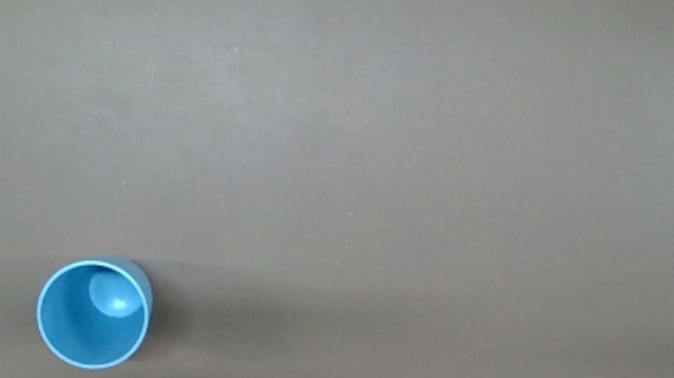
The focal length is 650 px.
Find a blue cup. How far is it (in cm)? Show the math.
Position in the image: (93, 311)
Edges: (37, 314), (150, 314)
Apparent size = 150 - 37 = 113 px
True size ≈ 9.2 cm
Depth = focal length * true size / apparent size = 650 * 9.2 / 113 = 52.9 cm
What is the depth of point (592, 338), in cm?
59.6
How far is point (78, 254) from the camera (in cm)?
54.8
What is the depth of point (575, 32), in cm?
53.7
